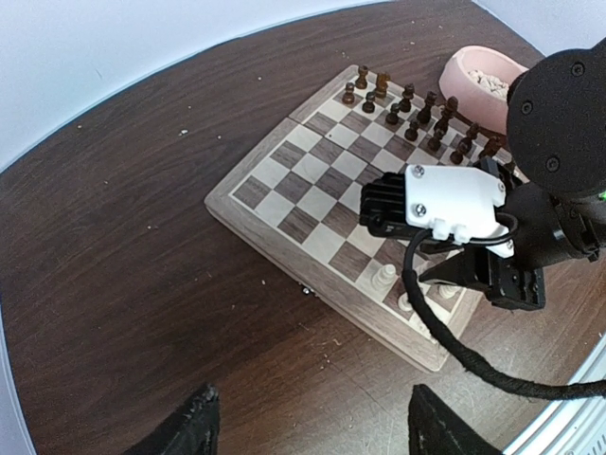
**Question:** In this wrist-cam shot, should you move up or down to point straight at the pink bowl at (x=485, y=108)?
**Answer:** up

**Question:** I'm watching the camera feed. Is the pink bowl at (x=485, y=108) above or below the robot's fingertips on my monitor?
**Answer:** above

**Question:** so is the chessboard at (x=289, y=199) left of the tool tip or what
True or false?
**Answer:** true

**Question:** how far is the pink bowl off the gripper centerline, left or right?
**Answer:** right by 23.7cm

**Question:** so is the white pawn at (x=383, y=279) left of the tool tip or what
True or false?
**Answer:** false

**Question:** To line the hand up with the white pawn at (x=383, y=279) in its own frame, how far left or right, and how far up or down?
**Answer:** right by 6.4cm, down by 6.7cm

